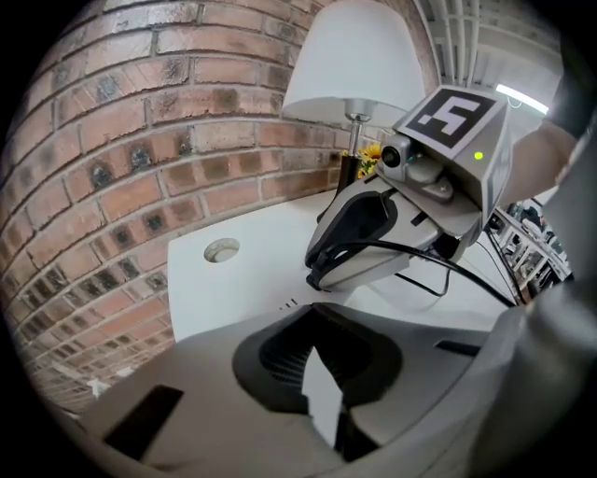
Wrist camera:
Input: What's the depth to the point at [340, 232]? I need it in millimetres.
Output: Roughly 139 mm.
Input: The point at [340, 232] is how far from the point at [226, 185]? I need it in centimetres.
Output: Straight line: 24 cm.
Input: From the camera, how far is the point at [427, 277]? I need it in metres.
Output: Depth: 0.18 m.
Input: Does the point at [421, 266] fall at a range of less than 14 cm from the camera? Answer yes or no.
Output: No
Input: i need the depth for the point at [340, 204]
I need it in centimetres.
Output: About 14 cm from the camera.
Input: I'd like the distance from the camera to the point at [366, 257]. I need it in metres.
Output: It's roughly 0.09 m from the lens.
